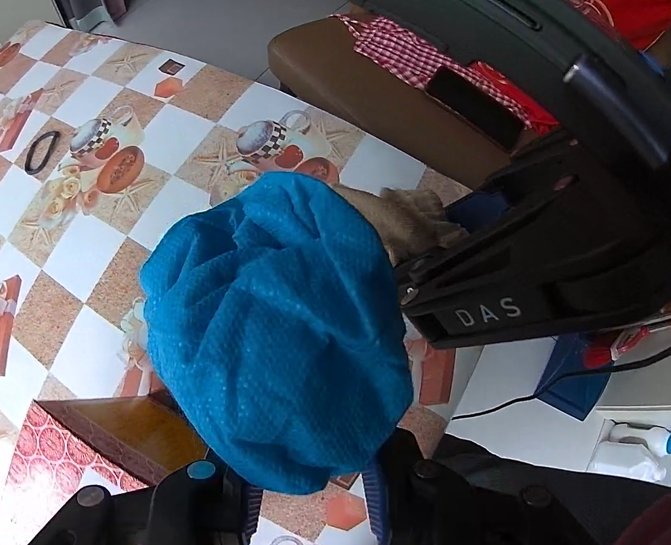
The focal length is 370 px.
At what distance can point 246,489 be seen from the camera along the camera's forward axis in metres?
0.072

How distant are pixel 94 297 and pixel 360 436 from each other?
0.271m

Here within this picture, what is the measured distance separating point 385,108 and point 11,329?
525mm

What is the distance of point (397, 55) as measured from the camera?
1.705 feet

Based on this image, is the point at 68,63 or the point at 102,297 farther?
the point at 68,63

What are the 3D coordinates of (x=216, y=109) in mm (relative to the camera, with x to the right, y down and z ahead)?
(-111, -159, 320)

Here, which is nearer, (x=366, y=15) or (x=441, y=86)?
(x=441, y=86)

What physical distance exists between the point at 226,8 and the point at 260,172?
1303 millimetres

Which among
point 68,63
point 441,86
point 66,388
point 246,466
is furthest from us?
point 441,86

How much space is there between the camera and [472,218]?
0.564 ft

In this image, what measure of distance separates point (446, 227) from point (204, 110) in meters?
0.267

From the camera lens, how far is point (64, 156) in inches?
11.16

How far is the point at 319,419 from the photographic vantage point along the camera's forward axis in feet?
0.217

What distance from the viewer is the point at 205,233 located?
0.270 ft

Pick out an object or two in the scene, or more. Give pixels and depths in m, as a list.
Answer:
- brown cloth (411,220): 0.162 m
- bunched blue cloth (279,328): 0.068 m

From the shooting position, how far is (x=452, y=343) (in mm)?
102

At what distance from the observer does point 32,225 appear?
26.0 cm

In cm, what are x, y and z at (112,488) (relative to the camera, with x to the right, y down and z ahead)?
(-7.7, 7.4, 9.6)
